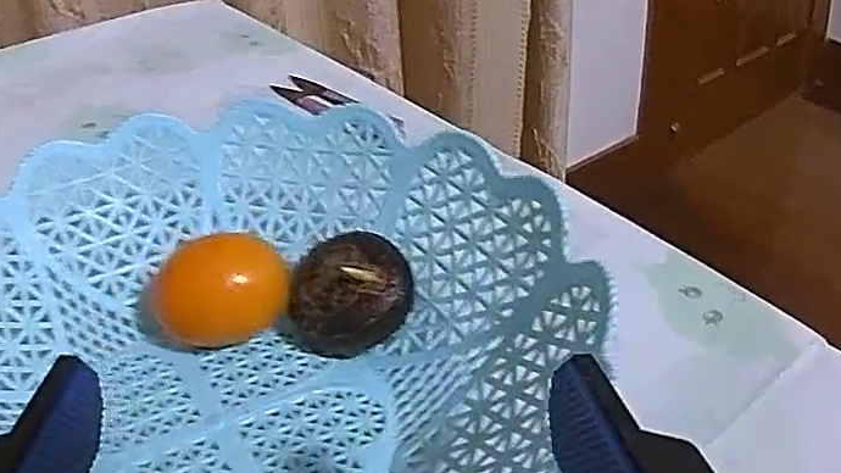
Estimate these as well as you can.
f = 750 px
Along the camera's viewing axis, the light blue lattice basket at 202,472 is 197 mm out.
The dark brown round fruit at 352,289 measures 39 mm across.
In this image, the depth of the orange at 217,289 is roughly 231 mm.
